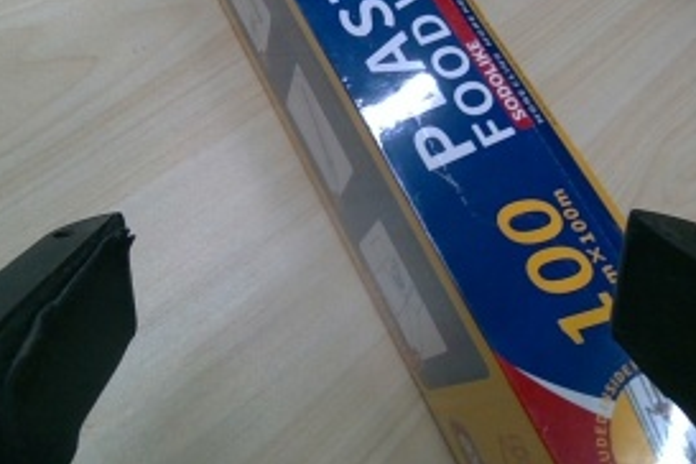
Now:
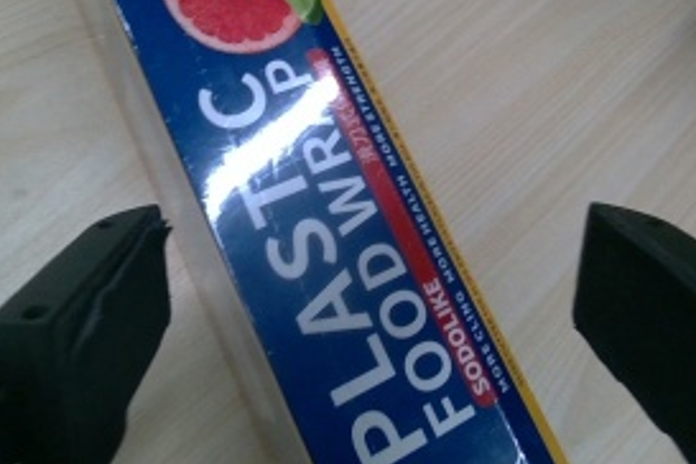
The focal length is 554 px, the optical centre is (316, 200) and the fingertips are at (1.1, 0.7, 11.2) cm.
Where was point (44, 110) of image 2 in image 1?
out of view
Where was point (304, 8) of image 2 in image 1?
out of view
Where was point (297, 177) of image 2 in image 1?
out of view
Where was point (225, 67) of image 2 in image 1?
out of view
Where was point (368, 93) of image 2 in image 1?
out of view
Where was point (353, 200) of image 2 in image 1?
out of view
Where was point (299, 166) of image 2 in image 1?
out of view
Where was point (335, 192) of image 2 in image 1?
out of view
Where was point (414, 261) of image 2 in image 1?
[457, 28]
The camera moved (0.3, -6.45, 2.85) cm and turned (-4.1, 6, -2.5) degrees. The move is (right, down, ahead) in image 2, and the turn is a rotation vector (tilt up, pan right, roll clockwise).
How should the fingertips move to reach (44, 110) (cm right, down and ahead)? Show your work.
In image 1: out of view, so can't triangulate
Depth ≈ 15.4 cm
Right of the camera = (x − centre x) × depth ÷ focal length = (44 − 316) × 15.4 ÷ 554 = -7.6 cm
Down from the camera = (y − centre y) × depth ÷ focal length = (110 − 200) × 15.4 ÷ 554 = -2.5 cm
Offset = (right, down, depth) − fingertips = (-7.6, -2.5, 15.4) − (1.1, 0.7, 11.2) = (-8.7, -3.2, 4.2) cm
Between the fingers? no
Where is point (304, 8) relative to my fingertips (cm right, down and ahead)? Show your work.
In image 1: out of view, so can't triangulate
Depth ≈ 13.0 cm
Right of the camera = (x − centre x) × depth ÷ focal length = (304 − 316) × 13.0 ÷ 554 = -0.3 cm
Down from the camera = (y − centre y) × depth ÷ focal length = (8 − 200) × 13.0 ÷ 554 = -4.5 cm
Offset = (right, down, depth) − fingertips = (-0.3, -4.5, 13.0) − (1.1, 0.7, 11.2) = (-1.4, -5.2, 1.8) cm
Between the fingers? no
